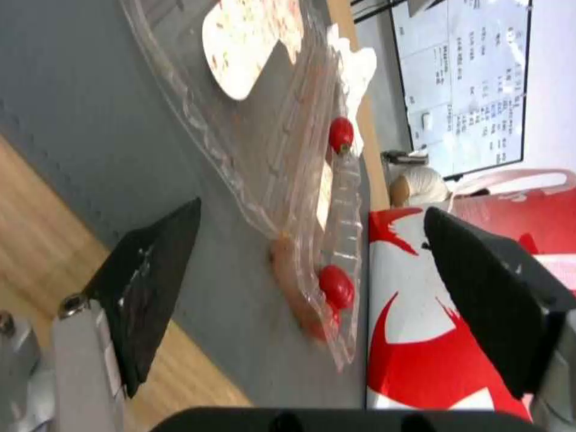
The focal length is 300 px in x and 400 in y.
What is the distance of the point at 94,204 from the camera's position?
8.7 cm

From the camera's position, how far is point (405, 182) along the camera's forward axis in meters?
2.165

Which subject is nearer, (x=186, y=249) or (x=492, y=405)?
(x=186, y=249)

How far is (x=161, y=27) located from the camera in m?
0.120

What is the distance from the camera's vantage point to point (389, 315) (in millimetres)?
364

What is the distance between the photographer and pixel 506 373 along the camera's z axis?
0.279 ft

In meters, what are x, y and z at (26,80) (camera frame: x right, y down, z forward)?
(-0.067, -0.026, 0.075)

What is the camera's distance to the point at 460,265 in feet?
0.337

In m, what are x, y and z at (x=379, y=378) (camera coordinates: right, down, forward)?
(0.102, 0.137, 0.329)

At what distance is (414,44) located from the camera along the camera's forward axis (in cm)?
276.1

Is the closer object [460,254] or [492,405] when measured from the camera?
[460,254]

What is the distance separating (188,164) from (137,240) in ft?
0.135

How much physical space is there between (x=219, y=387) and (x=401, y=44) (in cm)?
315.1

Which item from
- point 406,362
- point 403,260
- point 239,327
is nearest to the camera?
point 239,327

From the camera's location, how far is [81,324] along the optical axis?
68 millimetres

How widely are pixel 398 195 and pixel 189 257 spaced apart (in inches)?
87.45

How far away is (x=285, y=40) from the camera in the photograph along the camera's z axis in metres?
0.237

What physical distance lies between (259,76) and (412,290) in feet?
0.911

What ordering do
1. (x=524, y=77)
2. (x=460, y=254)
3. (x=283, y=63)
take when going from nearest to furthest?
(x=460, y=254)
(x=283, y=63)
(x=524, y=77)

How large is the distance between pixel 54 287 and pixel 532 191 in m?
0.413

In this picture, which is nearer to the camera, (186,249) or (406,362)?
(186,249)

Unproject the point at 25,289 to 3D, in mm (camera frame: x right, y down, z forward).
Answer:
(-64, 14, 71)

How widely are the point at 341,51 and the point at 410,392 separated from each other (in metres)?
0.310
